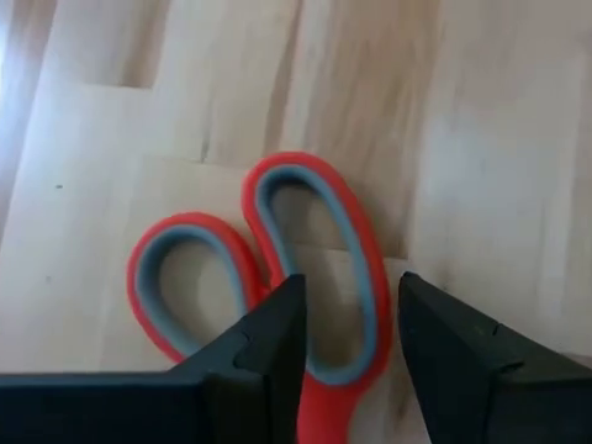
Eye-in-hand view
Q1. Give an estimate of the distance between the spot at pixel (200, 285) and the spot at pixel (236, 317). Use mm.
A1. The distance is about 14 mm.

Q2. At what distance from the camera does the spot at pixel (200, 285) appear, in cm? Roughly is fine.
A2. 12 cm.

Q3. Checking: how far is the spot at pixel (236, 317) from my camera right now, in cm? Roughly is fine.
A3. The depth is 12 cm.

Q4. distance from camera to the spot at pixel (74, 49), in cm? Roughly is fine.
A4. It's roughly 14 cm from the lens.

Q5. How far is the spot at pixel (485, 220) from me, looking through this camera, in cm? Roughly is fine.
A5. 11 cm from the camera.

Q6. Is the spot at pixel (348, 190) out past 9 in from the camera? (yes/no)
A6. no

